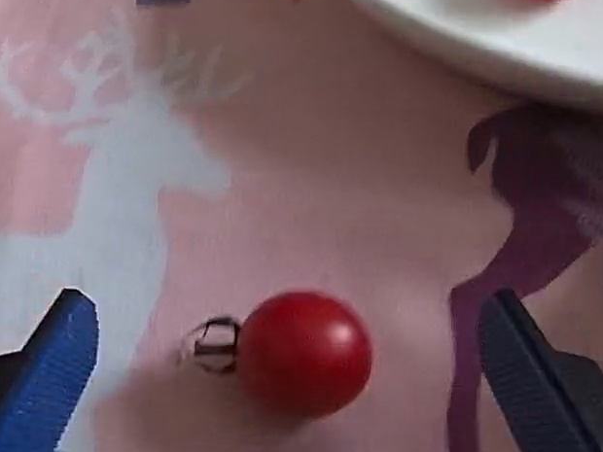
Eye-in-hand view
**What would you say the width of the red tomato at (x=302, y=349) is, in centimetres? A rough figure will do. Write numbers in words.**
Three centimetres

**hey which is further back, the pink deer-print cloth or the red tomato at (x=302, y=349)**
The pink deer-print cloth

